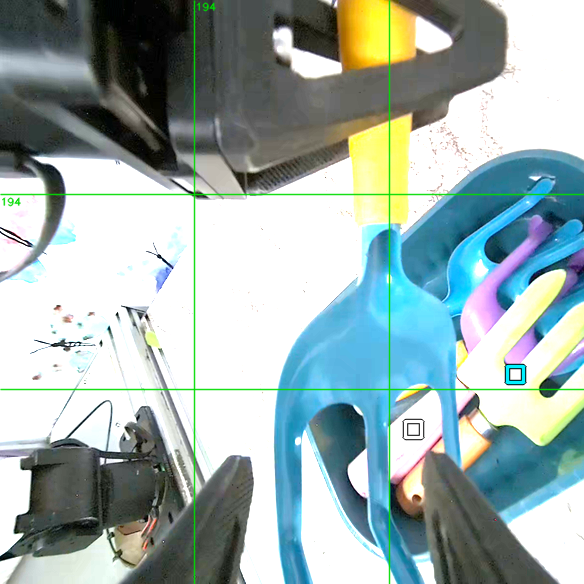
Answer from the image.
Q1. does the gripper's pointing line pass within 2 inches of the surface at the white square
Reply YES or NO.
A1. NO

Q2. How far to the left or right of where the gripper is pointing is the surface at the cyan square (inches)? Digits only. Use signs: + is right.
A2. +4.7

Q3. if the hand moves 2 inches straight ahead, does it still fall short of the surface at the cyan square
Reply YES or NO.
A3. YES

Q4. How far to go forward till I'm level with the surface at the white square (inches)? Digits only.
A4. 3.9

